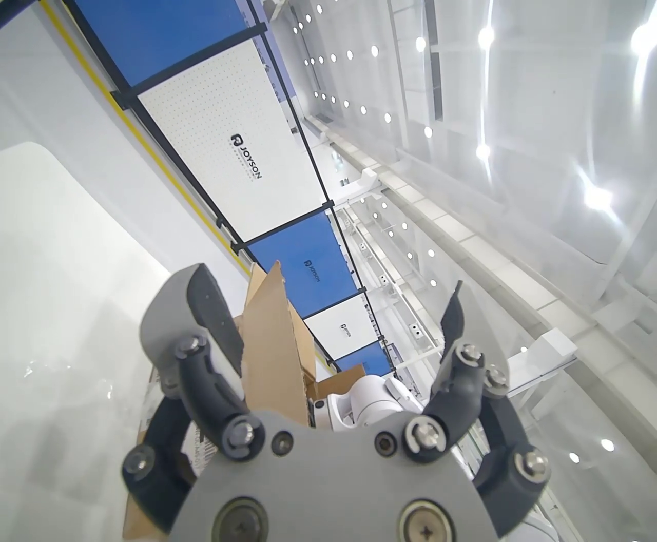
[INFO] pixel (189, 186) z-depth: 2157mm
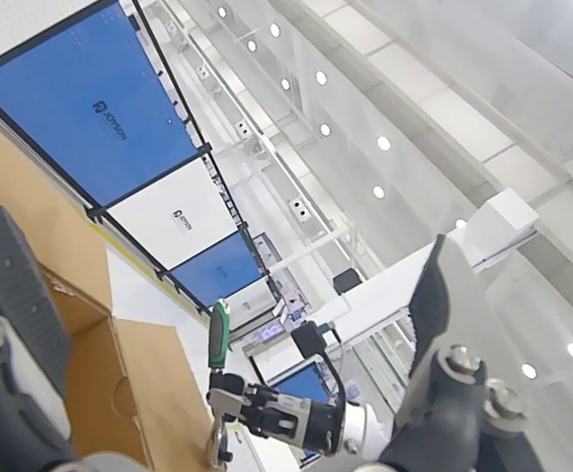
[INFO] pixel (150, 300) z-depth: 3852mm
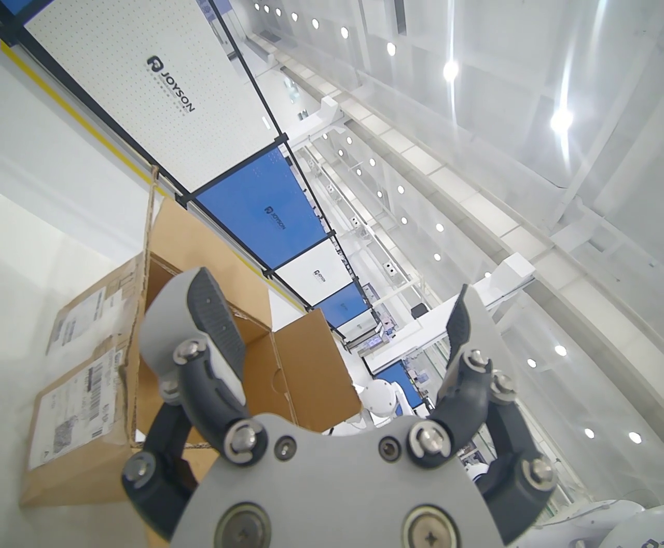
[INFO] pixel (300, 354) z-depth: 502mm
